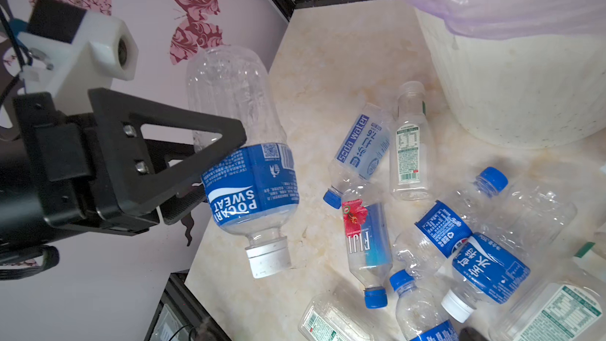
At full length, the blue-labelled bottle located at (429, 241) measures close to 15 cm.
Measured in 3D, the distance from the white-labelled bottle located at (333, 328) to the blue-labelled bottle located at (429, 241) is 17 cm.
